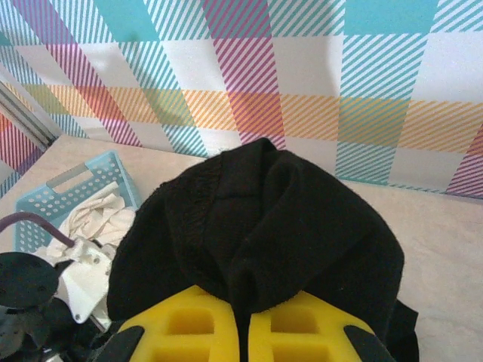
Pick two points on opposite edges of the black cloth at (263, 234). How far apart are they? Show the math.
Actual size: about 8.0 cm
Opposite edges: (133, 224), (399, 246)
Apparent size = sqrt((399 - 133)^2 + (246 - 224)^2) = 267 px
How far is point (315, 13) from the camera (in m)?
0.33
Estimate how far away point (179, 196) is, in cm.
8.6
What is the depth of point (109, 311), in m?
0.10
